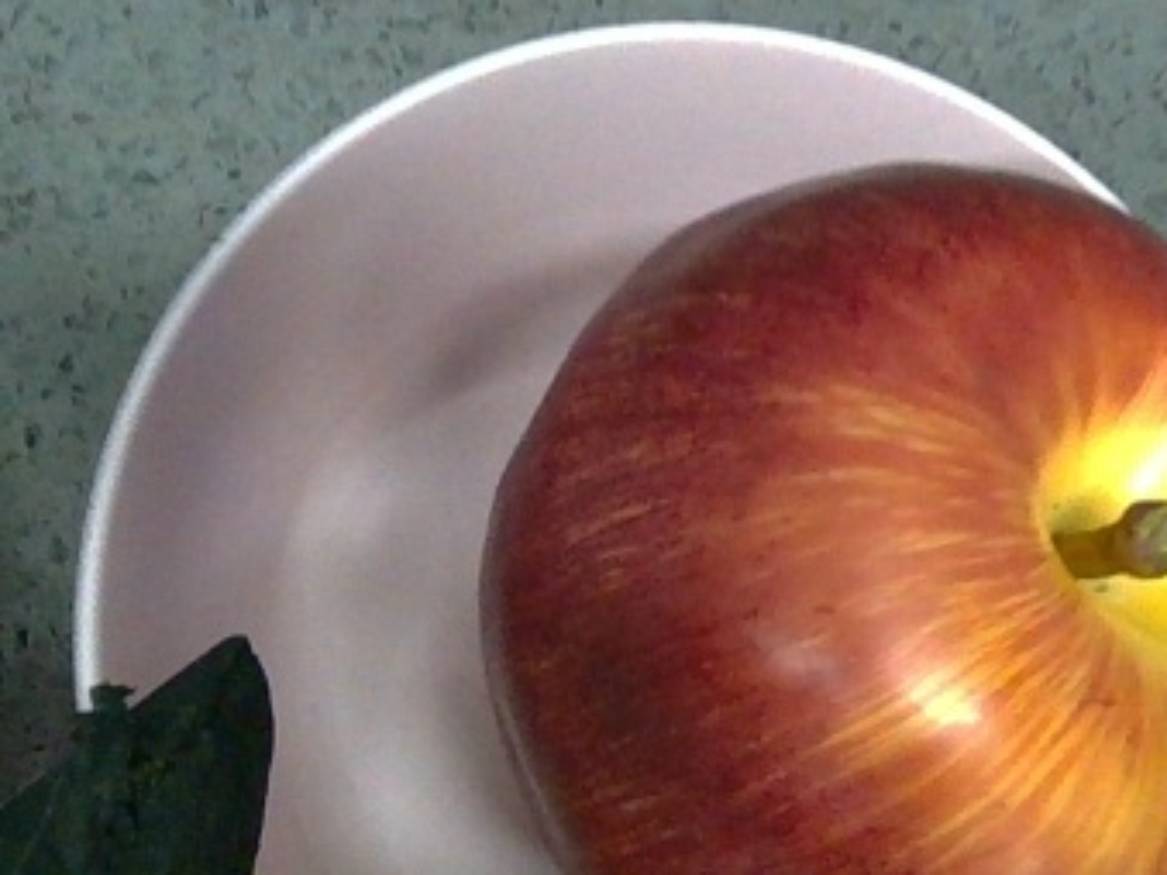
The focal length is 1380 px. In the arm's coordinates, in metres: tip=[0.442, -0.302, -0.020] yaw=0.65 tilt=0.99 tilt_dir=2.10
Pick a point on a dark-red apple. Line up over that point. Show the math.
Dark-red apple: pixel (931, 614)
Going straight down, the gripper lands at: (842, 697)
Gap right in the picture ≈ 0.004 m
Gap up in the picture ≈ 0.003 m
Picture right, in the arm's axes = (cos(yaw), sin(yaw)) = (cos(0.65), sin(0.65)) = (0.796, 0.605)
Picture up, in the arm's axes = (-sin(yaw), cos(yaw)) = (-0.605, 0.796)
Move = gap right * picture right + gap up * picture up = 0.004 * (0.796, 0.605) + 0.003 * (-0.605, 0.796) = (0.001, 0.005) m
New position = tip + move = (0.442, -0.302) + (0.001, 0.005) = (0.443, -0.297) m
Length of the move = sqrt(0.001^2 + 0.005^2) = 0.005 m
Lined up already (within 0.02 m)? 0.005 < 0.02, so yes
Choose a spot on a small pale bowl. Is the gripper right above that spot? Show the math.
Small pale bowl: pixel (311, 466)
Going straight down, the gripper lands at: (842, 697)
Gap right in the picture ≈ -0.045 m
Gap up in the picture ≈ 0.034 m
Picture right, in the arm's axes = (cos(yaw), sin(yaw)) = (cos(0.65), sin(0.65)) = (0.796, 0.605)
Picture up, in the arm's axes = (-sin(yaw), cos(yaw)) = (-0.605, 0.796)
Move = gap right * picture right + gap up * picture up = -0.045 * (0.796, 0.605) + 0.034 * (-0.605, 0.796) = (-0.056, 0.000) m
New position = tip + move = (0.442, -0.302) + (-0.056, 0.000) = (0.386, -0.302) m
Length of the move = sqrt((-0.056)^2 + 0.000^2) = 0.056 m
Lined up (within 0.02 m)? 0.056 >= 0.02, so no
